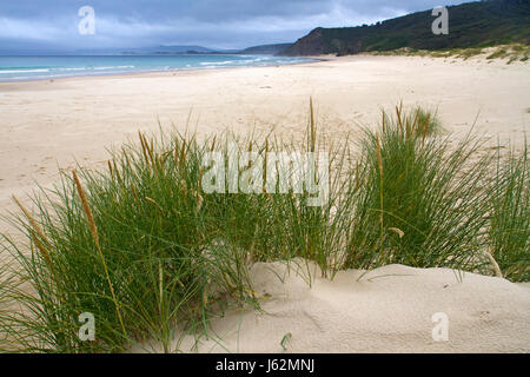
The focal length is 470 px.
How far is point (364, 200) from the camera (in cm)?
247.3
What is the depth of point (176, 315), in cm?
223.5
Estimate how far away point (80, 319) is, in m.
2.05
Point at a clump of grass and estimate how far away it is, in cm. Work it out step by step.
Location: (417, 198)
Endpoints: (410, 113), (422, 266)
Apparent size = √((422 - 410)² + (266 - 113)²) = 153 px
True size ≈ 85.0 cm
Depth = focal length × true size / apparent size = 470 × 85.0 / 153 = 261.1 cm
